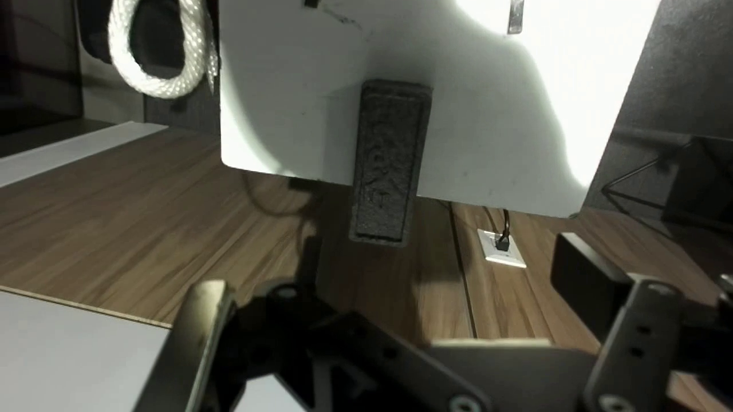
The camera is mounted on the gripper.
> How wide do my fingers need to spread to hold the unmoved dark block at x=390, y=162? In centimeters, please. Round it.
~5 cm.
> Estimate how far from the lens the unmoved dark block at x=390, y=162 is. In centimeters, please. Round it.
~32 cm.
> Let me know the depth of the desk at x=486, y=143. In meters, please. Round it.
~0.32 m.
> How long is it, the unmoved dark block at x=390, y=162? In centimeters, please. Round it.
~13 cm.
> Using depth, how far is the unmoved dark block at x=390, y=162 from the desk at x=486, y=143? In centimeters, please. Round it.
~8 cm.
